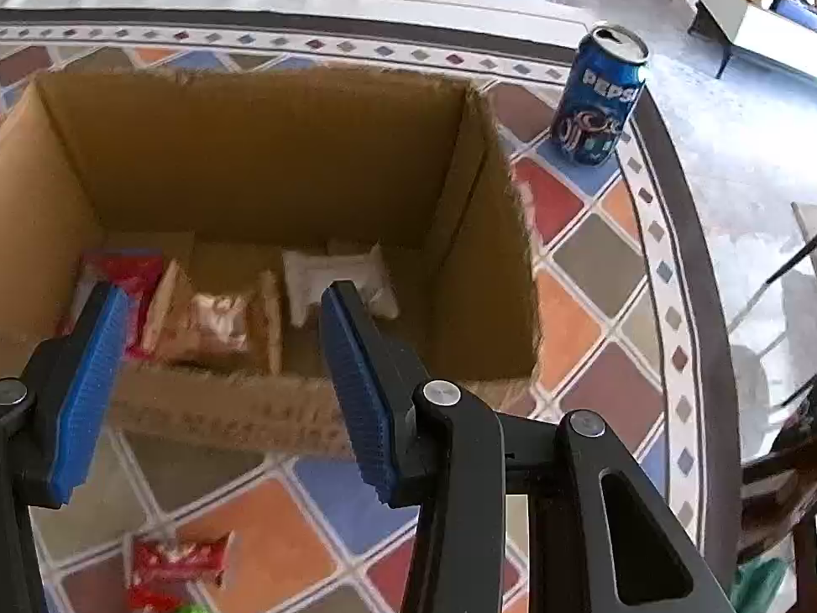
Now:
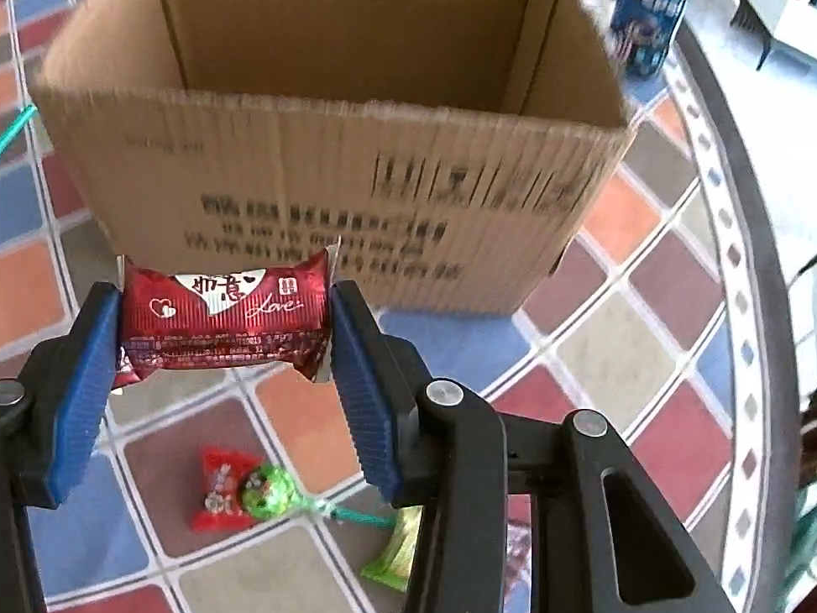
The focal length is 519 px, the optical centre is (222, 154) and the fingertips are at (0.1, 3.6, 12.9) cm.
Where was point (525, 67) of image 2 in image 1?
[449, 214]
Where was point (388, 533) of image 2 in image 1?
out of view
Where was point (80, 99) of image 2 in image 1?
out of view
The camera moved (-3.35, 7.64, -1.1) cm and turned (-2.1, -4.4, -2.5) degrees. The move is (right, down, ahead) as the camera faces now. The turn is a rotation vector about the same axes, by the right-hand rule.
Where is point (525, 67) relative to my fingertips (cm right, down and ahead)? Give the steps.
In image 1: (449, 214)
Lens distortion: too large to triangulate
Estimated depth ≈ 26.2 cm
Right of the camera ≈ 17.6 cm
Down from the camera ≈ -5.1 cm
From the fingertips = (right, down, depth) − fingertips = (17.6, -5.1, 26.2) − (0.1, 3.6, 12.9) = (17.5, -8.7, 13.3) cm
Between the fingers? no
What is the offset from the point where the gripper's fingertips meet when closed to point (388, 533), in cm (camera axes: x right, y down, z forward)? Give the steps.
In image 1: out of view, so can't triangulate
Estimated depth ≈ 18.4 cm
Right of the camera ≈ 7.7 cm
Down from the camera ≈ 17.5 cm
From the fingertips = (right, down, depth) − fingertips = (7.7, 17.5, 18.4) − (0.1, 3.6, 12.9) = (7.6, 13.9, 5.5) cm
Between the fingers? no
